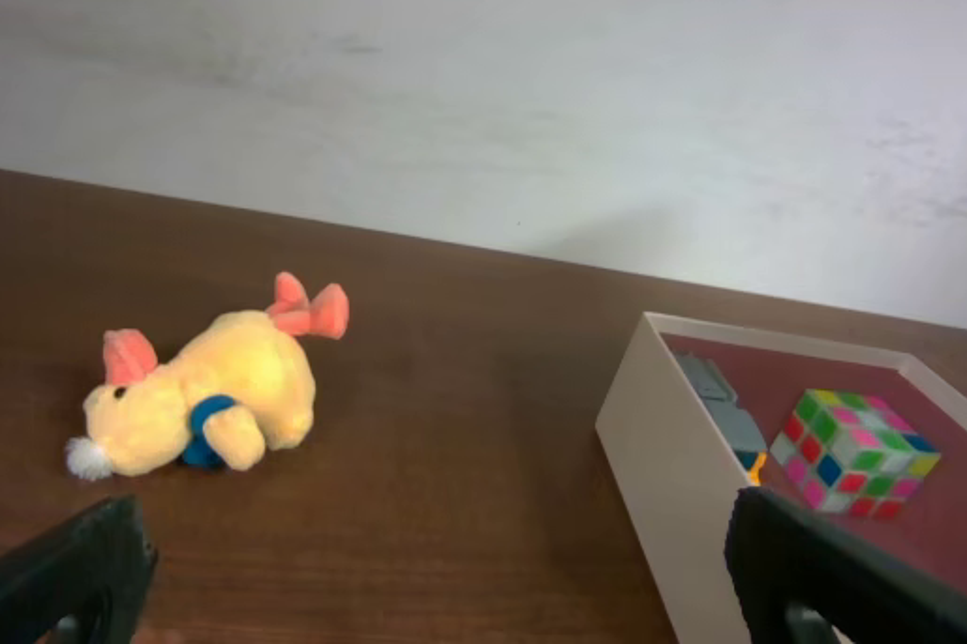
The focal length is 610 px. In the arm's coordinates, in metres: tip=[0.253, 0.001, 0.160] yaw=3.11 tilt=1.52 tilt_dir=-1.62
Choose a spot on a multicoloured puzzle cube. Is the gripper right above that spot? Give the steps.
Multicoloured puzzle cube: at (849, 449)
Going straight down, the gripper lands: below the image
Error right in the image: about 0.274 m
Error up in the image: about 0.209 m
Image right, in the arm's axes = (cos(yaw), sin(yaw)) = (cos(3.11), sin(3.11)) = (-1.000, 0.032)
Image up, in the arm's axes = (-sin(yaw), cos(yaw)) = (-0.032, -1.000)
Move = error right * image right + error up * image up = 0.274 * (-1.000, 0.032) + 0.209 * (-0.032, -1.000) = (-0.281, -0.200) m
Target = tip + move = (0.253, 0.001) + (-0.281, -0.200) = (-0.028, -0.199) m
Length of the move = sqrt((-0.281)^2 + (-0.200)^2) = 0.345 m
Lined up (within 0.02 m)? 0.345 >= 0.02, so no
